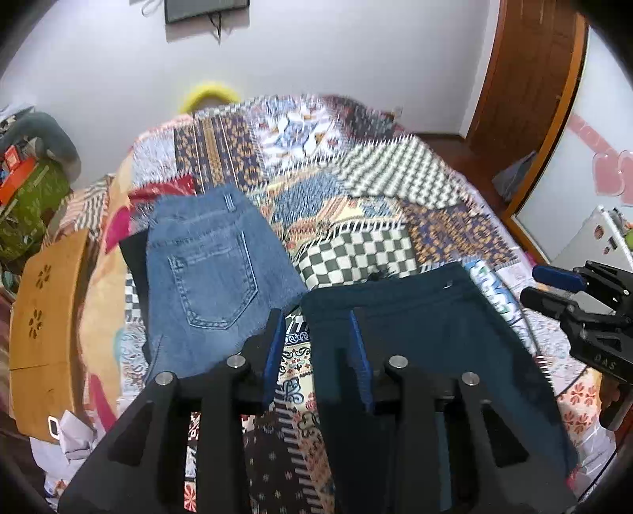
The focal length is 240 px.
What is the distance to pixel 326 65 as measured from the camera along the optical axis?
3.461 ft

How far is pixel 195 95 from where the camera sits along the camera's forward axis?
91.9cm

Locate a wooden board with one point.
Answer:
(44,328)

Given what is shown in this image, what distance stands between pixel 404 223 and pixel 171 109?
127.3 cm

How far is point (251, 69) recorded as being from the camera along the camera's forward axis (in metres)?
0.938

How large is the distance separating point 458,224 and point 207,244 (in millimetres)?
439

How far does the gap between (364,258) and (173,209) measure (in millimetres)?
308

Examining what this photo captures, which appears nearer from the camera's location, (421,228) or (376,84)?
(421,228)

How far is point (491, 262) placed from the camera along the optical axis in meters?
0.355

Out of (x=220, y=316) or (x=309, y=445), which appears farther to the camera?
(x=220, y=316)

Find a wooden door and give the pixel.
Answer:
[526,79]

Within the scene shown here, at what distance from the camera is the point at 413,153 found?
46.7 cm

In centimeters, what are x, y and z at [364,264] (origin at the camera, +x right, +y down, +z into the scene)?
(5.6, 1.0, 28.5)

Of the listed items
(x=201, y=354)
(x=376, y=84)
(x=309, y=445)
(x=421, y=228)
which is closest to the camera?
(x=309, y=445)

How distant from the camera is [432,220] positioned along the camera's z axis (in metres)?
0.377

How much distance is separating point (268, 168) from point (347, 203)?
24.8cm

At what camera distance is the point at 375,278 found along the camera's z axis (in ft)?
0.944

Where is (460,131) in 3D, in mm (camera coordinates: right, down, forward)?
(1344, -1170, 1778)

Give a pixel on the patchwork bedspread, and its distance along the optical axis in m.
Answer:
(356, 198), 0.333 m

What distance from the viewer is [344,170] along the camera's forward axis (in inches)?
15.59
